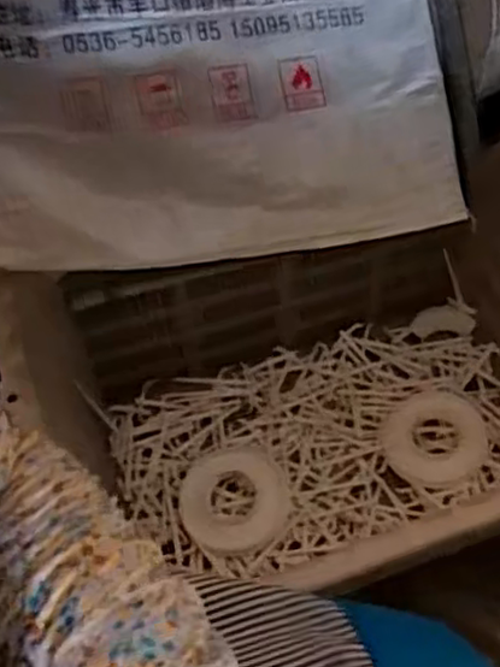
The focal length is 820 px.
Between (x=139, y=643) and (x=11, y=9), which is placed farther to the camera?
(x=11, y=9)

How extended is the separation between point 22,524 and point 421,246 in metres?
0.778

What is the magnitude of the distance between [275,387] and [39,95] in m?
0.439

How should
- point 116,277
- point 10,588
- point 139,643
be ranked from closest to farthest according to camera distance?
point 139,643, point 10,588, point 116,277

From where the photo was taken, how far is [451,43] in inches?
36.11

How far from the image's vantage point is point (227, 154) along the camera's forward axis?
2.972 ft

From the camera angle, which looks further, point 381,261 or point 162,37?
point 381,261

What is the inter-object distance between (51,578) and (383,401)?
762 millimetres

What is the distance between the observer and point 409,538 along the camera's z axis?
67.8 cm

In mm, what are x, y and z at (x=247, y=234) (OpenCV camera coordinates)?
(0, -105, 891)

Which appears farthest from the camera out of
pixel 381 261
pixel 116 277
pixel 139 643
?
pixel 381 261

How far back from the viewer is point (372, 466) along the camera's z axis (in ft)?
3.290

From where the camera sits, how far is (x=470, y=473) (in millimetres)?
968

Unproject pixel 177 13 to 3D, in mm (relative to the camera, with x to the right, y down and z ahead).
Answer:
(-73, -337, 910)

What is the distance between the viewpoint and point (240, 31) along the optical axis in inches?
35.88

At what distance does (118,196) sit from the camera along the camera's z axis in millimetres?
880

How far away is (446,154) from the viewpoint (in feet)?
2.939

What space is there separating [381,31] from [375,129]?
106mm

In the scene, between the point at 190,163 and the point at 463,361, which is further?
the point at 463,361

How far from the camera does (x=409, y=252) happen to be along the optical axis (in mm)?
1027

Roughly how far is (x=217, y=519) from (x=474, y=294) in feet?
1.436

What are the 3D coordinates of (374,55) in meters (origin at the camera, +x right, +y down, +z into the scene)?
(0.139, -0.301, 0.910)

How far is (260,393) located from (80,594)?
0.743 meters
